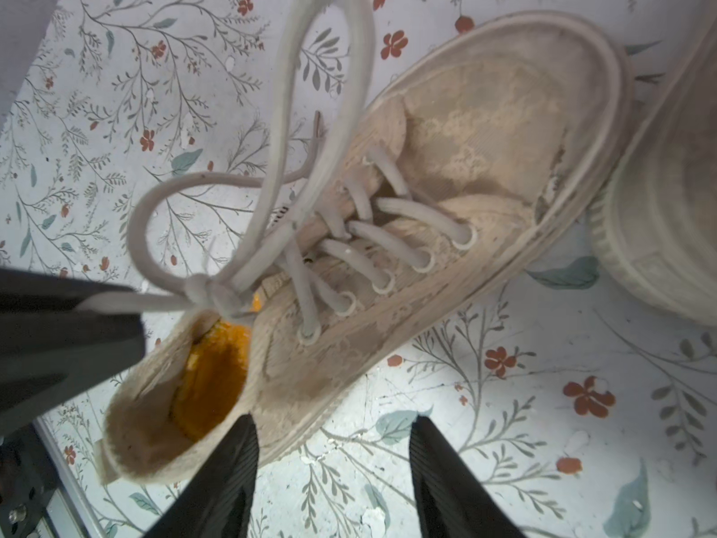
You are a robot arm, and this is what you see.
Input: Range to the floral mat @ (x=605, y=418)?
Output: About 13.9 centimetres
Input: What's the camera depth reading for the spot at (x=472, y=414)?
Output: About 15.3 centimetres
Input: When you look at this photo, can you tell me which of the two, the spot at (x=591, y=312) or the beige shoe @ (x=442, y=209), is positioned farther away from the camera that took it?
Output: The spot at (x=591, y=312)
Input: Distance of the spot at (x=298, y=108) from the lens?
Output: About 19.7 centimetres
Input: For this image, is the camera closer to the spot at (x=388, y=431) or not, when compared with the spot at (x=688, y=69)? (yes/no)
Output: No
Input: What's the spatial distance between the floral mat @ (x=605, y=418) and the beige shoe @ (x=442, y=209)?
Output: About 11.1 centimetres
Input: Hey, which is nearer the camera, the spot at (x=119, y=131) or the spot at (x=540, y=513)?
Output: The spot at (x=540, y=513)
